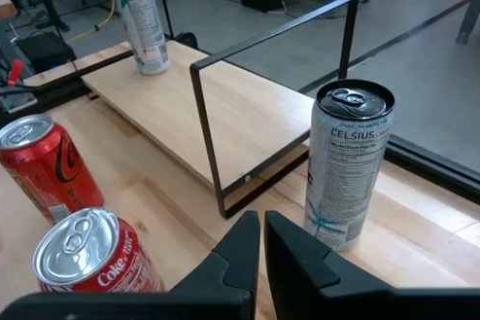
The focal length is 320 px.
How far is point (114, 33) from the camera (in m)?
3.319
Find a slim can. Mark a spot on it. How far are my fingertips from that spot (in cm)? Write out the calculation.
Where the fingertips would meet: at (267, 227), depth ≈ 10.9 cm
Slim can: at (353, 103), depth ≈ 21.8 cm
Ahead = object depth − fingertip depth = 21.8 − 10.9 = 10.9 cm
Right of the fingertips ≈ 7.0 cm
Down from the fingertips ≈ -6.6 cm
Total distance = √(ahead² + right² + down²) = √(10.9² + 7.0² + (-6.6)²) = 14.5 cm
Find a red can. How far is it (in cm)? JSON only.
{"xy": [40, 160], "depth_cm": 29.3}
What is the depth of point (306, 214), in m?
0.307
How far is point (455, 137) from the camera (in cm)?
162.8
